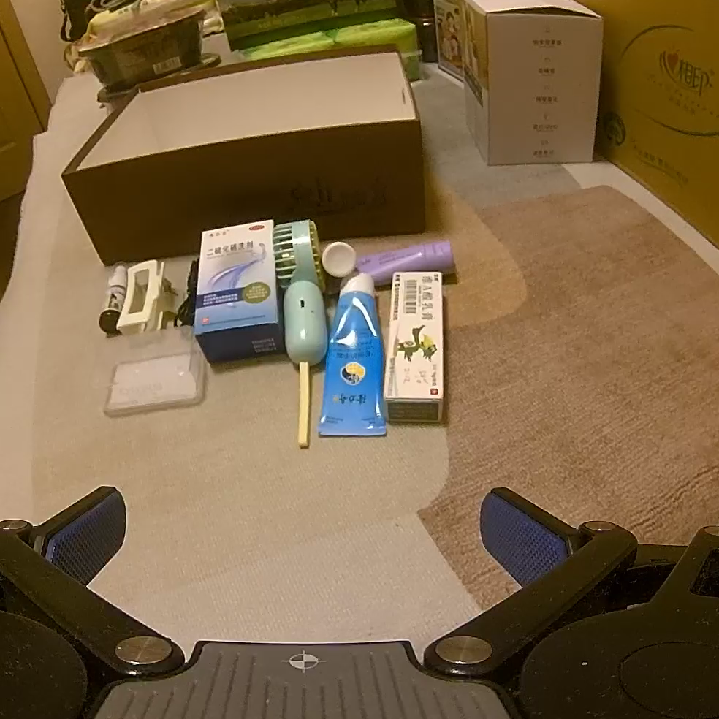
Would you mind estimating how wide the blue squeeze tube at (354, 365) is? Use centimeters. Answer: Around 4.2 cm, I'd say.
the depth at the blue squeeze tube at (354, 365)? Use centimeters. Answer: Roughly 39.9 cm from the viewpoint.
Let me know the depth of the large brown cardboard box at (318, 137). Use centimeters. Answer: Estimated at 43.6 cm.
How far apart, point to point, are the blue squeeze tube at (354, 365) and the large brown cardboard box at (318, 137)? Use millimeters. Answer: Around 198 mm.
